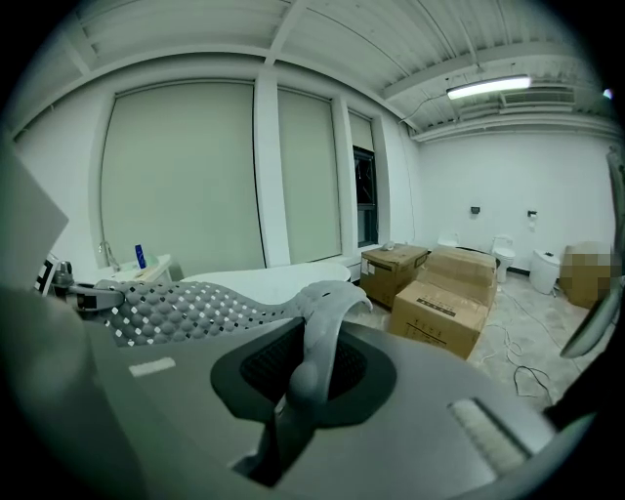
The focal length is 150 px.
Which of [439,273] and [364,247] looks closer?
[439,273]

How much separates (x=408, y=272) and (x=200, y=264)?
6.252ft

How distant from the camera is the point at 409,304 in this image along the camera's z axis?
73.4 cm

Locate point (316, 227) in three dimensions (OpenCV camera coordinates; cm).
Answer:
(7.6, -19.9, 162.1)

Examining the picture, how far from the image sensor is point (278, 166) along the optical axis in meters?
1.18

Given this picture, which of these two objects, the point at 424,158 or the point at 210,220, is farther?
the point at 424,158

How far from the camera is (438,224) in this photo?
7.458ft

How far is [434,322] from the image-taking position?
1.948 feet

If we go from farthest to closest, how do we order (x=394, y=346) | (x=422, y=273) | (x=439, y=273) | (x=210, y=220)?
(x=210, y=220), (x=422, y=273), (x=439, y=273), (x=394, y=346)

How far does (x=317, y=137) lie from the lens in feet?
4.75

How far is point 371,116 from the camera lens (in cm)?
171.7

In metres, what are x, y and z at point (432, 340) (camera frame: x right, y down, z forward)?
(0.683, 0.534, 0.596)

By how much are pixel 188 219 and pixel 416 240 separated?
3.41m

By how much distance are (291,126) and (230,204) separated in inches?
40.06

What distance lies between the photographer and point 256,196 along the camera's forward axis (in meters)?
1.29

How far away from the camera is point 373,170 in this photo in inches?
79.11

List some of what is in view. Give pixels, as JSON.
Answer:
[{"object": "mat", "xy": [176, 308]}]

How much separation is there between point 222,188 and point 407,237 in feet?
9.05
